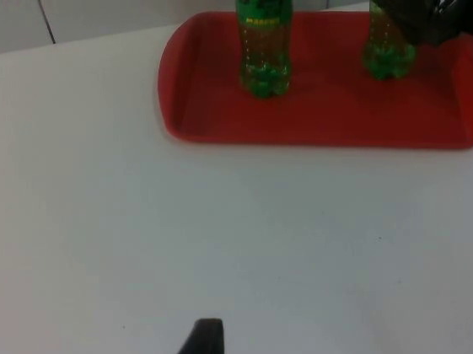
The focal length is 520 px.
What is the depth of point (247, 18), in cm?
54.0
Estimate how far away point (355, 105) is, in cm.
60.4
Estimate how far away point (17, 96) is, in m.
0.645
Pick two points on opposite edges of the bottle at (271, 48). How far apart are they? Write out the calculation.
Physical span ≈ 5.4 cm
Edges: (242, 48), (289, 48)
Span in the image = 289 − 242 = 47 px
